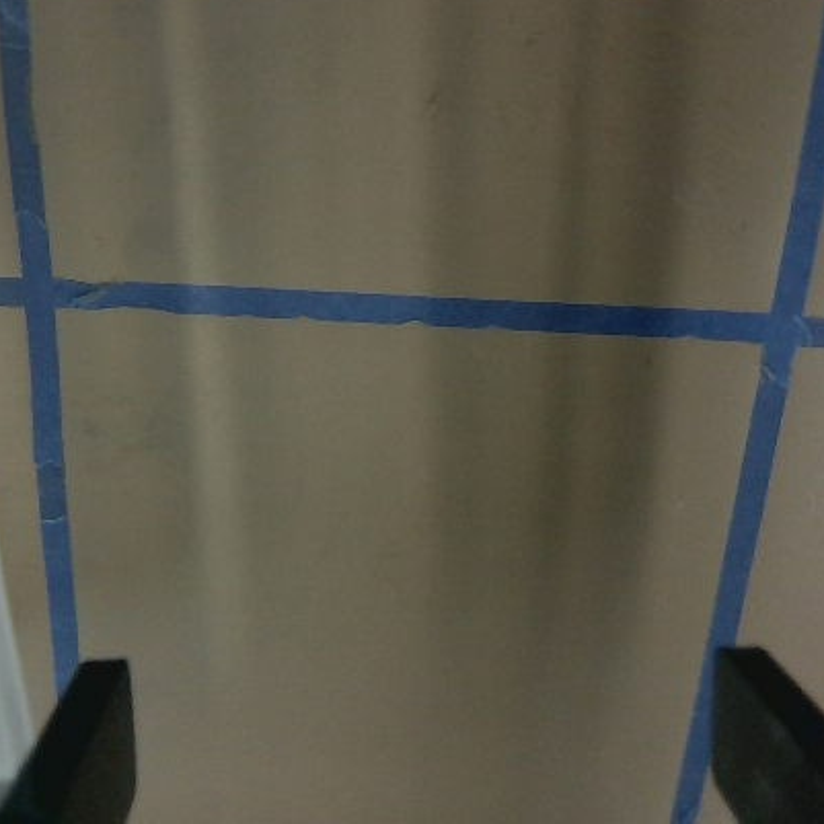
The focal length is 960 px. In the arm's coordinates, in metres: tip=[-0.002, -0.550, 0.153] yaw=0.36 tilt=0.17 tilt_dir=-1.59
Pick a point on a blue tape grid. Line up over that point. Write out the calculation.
Blue tape grid: pixel (403, 309)
Where the gripper would land: (412, 377)
Offset right in the image ≈ -0.003 m
Offset up in the image ≈ 0.023 m
Image right, in the arm's axes = (cos(yaw), sin(yaw)) = (cos(0.36), sin(0.36)) = (0.936, 0.352)
Image up, in the arm's axes = (-sin(yaw), cos(yaw)) = (-0.352, 0.936)
Move = offset right · image right + offset up · image up = -0.003 · (0.936, 0.352) + 0.023 · (-0.352, 0.936) = (-0.011, 0.020) m
Target = tip + move = (-0.002, -0.550) + (-0.011, 0.020) = (-0.013, -0.530) m
Distance to move = √((-0.011)² + 0.020²) = 0.023 m
Lined up to begin with (within 0.02 m)? 0.023 ≥ 0.02, so no
